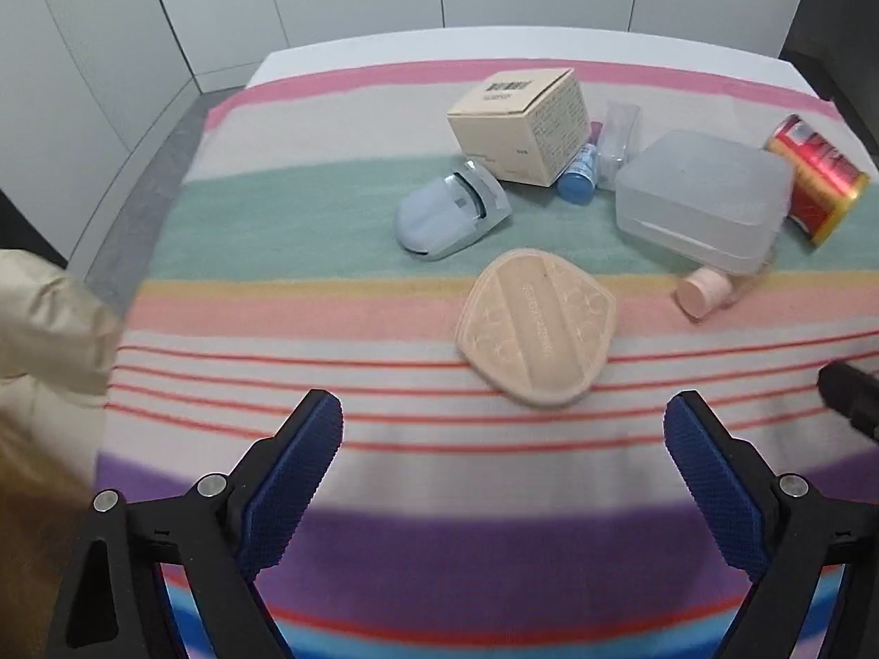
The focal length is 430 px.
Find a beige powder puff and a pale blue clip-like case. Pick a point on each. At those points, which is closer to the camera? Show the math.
Beige powder puff: pixel (537, 327), depth ≈ 17.2 cm
Pale blue clip-like case: pixel (447, 214), depth ≈ 20.3 cm
Comparison: 17.2 < 20.3
Closer: beige powder puff
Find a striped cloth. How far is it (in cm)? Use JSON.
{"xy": [506, 532], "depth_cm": 14.3}
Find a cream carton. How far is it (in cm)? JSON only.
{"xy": [523, 123], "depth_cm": 18.3}
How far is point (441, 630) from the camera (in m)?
0.121
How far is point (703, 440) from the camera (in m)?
0.086
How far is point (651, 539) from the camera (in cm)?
14.0
